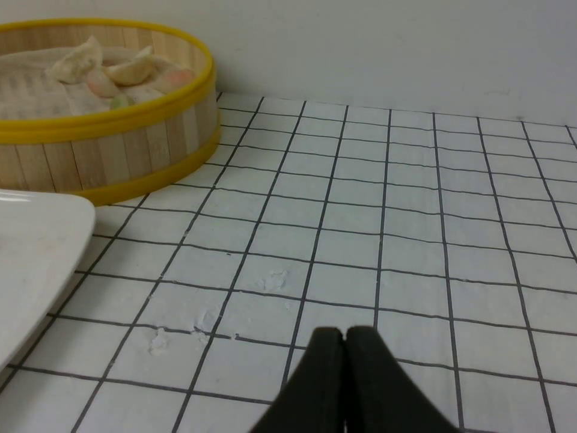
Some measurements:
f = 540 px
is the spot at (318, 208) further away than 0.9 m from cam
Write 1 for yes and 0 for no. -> 0
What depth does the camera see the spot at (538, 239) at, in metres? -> 0.403
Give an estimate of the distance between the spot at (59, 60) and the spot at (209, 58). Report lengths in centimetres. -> 14.6
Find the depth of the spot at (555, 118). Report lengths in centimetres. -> 56.3
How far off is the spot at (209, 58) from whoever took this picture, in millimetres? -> 497
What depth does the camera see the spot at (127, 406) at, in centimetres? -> 28.6
